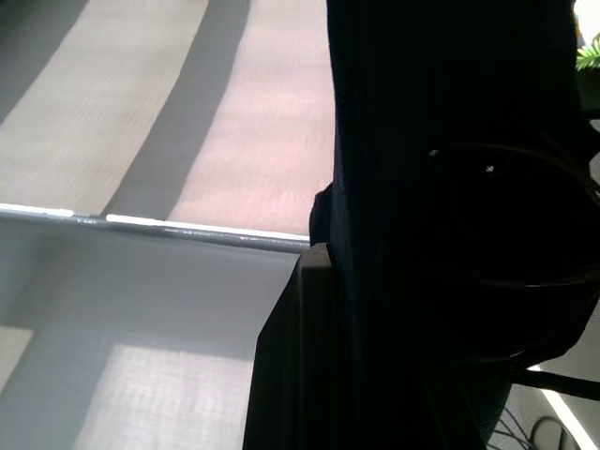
Compute the depth of point (309, 254) in camera coordinates. Use m. Number only.
Answer:
0.086
Give me the depth of point (323, 337). Use m. Number only.
Answer:
0.067
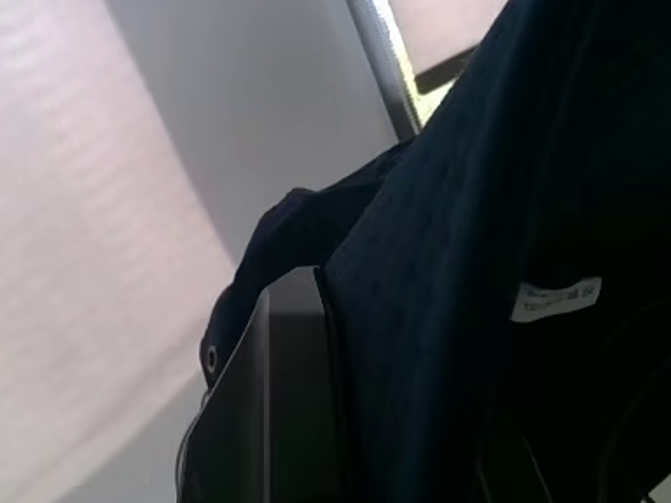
Compute the depth of point (14, 308) in camera coordinates. Use m. Number only.
Answer:
0.709
Give me the depth of point (217, 168). Use m. Number only.
Answer:
0.852
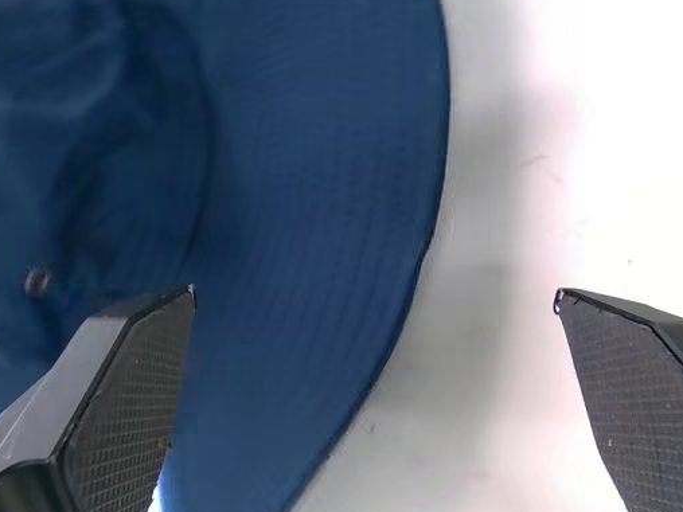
Compute the depth of point (508, 354) in camera coordinates. Use m. Number only.
Answer:
0.140
Give me the depth of point (538, 187). Use m. Number only.
Answer:
0.141
